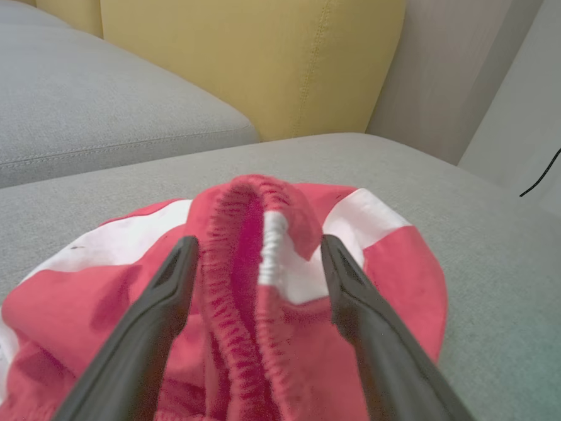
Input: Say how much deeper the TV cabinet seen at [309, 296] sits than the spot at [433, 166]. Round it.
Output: I don't see the TV cabinet anywhere in the frame.
Input: Give the pixel coordinates of the yellow backrest.
Output: [259, 51]
